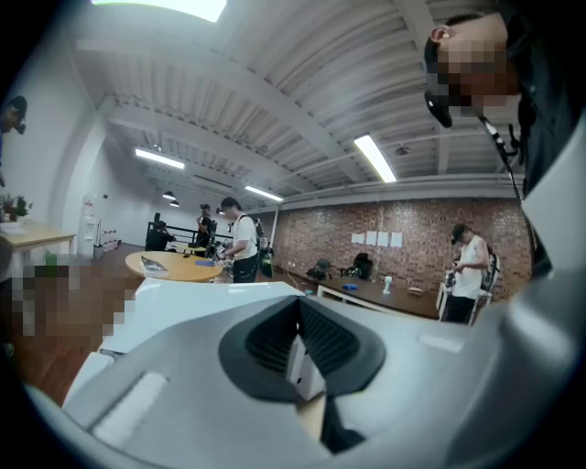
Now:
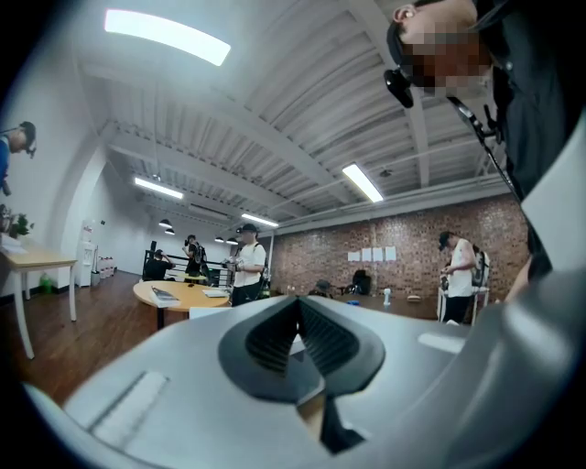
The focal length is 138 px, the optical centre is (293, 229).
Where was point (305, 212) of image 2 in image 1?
[312, 188]
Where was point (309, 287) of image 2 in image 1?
[309, 265]
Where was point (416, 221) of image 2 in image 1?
[427, 209]
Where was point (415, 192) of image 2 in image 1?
[430, 178]
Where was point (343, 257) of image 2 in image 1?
[347, 238]
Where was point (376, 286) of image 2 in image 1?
[377, 271]
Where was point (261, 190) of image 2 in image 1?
[266, 161]
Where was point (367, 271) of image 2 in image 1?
[370, 255]
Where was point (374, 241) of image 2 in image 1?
[380, 224]
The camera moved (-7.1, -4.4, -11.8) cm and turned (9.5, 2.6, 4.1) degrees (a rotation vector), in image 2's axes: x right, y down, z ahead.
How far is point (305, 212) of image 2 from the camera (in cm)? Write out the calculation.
Same point in image 1: (312, 188)
Lens distortion: small
Without the rotation = (312, 188) rotated by (-9.5, -2.6, -4.1) degrees = (303, 211)
Shift in x = 303 − 305 = -2 px, too small to triangulate
Depth ≈ 423.1 cm
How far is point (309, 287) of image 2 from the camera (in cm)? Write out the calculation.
Same point in image 1: (309, 265)
Lens distortion: small
Without the rotation = (309, 265) rotated by (-9.5, -2.6, -4.1) degrees = (307, 289)
Shift in x = 307 − 309 = -2 px, too small to triangulate
Depth ≈ 380.9 cm
